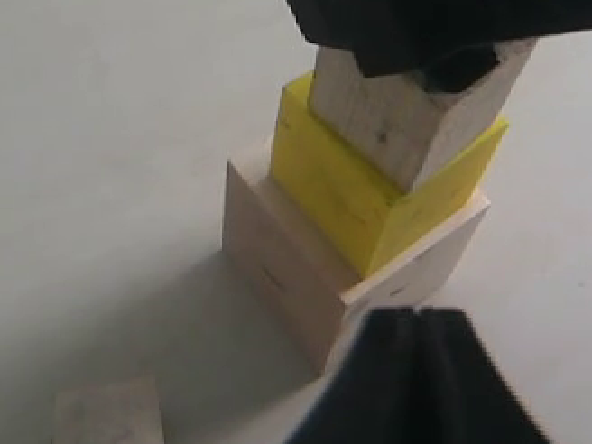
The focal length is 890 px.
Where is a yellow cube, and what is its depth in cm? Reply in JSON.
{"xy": [360, 210], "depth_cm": 31.5}
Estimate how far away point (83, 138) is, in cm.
44.5
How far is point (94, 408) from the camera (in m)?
0.34
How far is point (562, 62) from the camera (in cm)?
53.6
